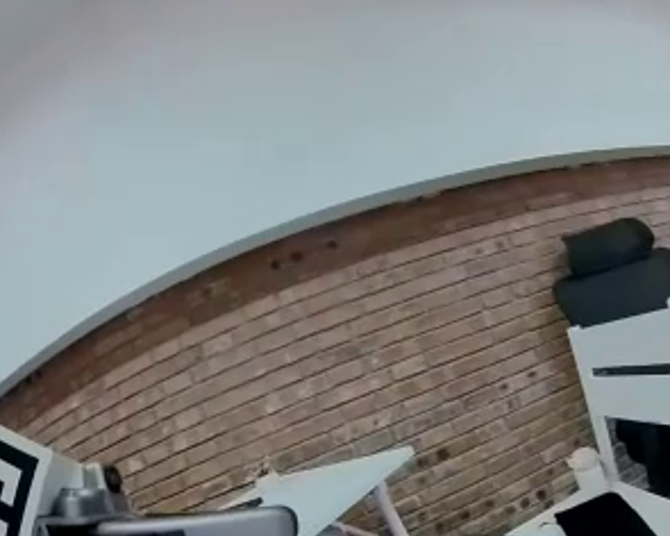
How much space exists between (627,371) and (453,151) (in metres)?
0.843

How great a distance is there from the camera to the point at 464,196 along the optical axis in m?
1.164

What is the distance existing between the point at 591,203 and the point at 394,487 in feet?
4.158

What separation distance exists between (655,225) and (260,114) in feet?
5.023

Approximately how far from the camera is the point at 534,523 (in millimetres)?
545

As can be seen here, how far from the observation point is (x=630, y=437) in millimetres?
590

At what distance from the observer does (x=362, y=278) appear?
1134mm

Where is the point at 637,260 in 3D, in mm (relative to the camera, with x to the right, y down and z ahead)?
(963, -94, 859)

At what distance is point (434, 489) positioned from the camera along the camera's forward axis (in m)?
0.893

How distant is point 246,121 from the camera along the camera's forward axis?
1.210m

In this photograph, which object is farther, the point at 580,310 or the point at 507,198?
the point at 507,198

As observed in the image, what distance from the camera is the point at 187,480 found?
104.8 cm

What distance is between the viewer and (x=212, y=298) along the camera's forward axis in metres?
1.200

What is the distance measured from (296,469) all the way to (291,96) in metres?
1.180

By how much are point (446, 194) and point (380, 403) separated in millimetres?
733

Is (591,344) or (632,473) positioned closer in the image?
(591,344)

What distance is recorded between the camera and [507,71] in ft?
3.787

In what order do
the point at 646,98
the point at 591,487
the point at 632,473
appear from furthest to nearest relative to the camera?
the point at 646,98
the point at 632,473
the point at 591,487

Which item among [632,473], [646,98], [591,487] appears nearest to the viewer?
[591,487]

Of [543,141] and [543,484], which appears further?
[543,141]

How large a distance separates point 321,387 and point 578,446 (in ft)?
2.935

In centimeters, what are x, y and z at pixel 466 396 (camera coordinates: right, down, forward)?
(39.1, 39.3, 96.4)

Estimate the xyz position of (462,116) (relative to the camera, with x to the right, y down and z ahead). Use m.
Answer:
(0.378, -0.521, 1.110)
